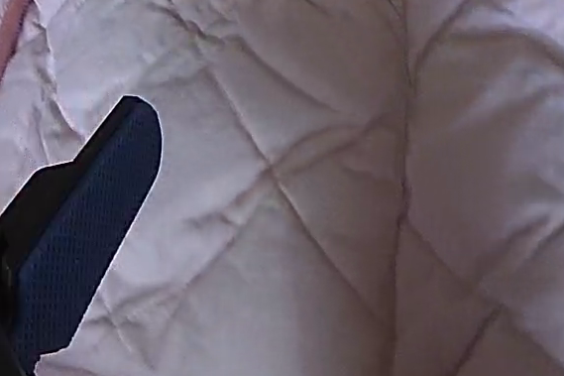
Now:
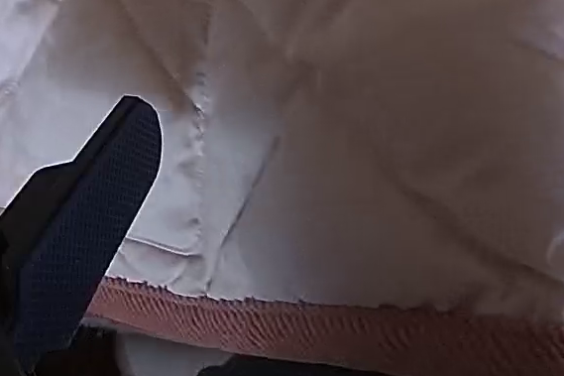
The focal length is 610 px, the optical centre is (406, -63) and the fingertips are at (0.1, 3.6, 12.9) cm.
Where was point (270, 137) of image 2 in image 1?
[461, 354]
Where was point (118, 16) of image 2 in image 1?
[311, 251]
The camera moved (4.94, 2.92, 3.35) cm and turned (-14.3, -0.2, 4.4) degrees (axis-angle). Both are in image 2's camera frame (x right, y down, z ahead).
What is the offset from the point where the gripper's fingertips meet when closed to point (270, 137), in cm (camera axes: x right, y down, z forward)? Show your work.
Match in image 1: (461, 354)
Lens distortion: too large to triangulate
Estimated depth ≈ 11.8 cm
Right of the camera ≈ -2.8 cm
Down from the camera ≈ 4.1 cm
Offset = (right, down, depth) − fingertips = (-2.8, 4.1, 11.8) − (0.1, 3.6, 12.9) = (-2.9, 0.5, -1.1) cm
Between the fingers? maybe
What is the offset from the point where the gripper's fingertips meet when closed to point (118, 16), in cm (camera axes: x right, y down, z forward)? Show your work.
Match in image 1: (311, 251)
Lens distortion: too large to triangulate
Estimated depth ≈ 14.0 cm
Right of the camera ≈ -7.2 cm
Down from the camera ≈ 2.0 cm
Offset = (right, down, depth) − fingertips = (-7.2, 2.0, 14.0) − (0.1, 3.6, 12.9) = (-7.3, -1.6, 1.1) cm
Between the fingers? no
